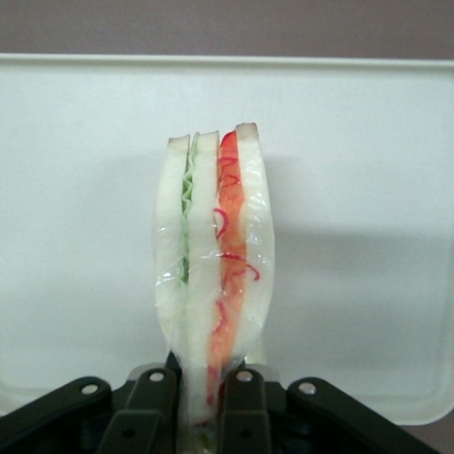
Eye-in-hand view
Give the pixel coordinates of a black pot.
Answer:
This image doesn't seem to have a black pot in it.
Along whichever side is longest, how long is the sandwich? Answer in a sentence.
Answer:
It comes to about 10.7 cm.
